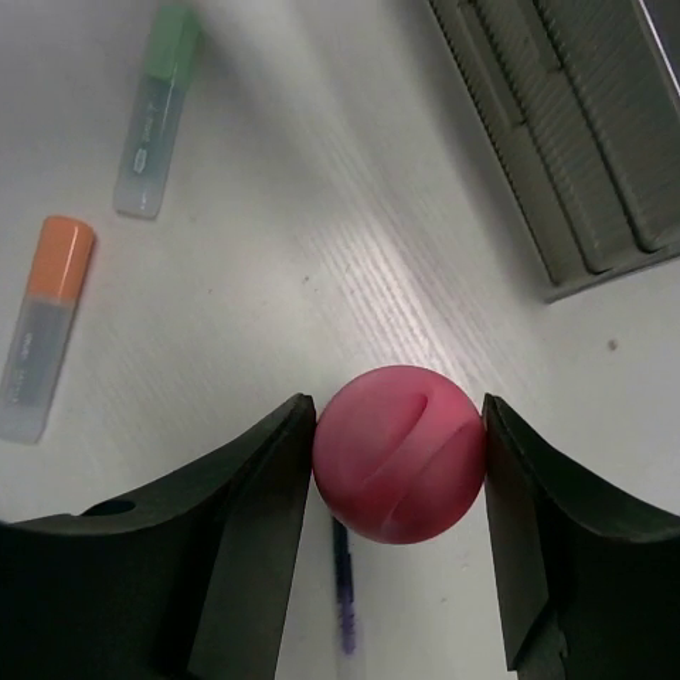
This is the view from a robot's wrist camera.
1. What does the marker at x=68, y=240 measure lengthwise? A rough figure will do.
12 cm
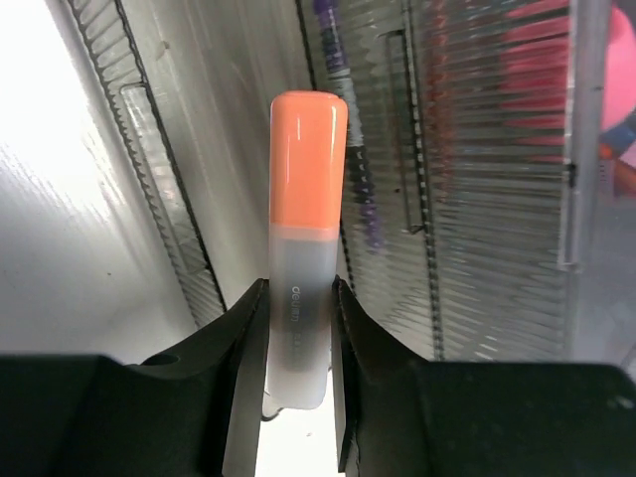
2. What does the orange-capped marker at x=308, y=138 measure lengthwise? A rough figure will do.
11 cm
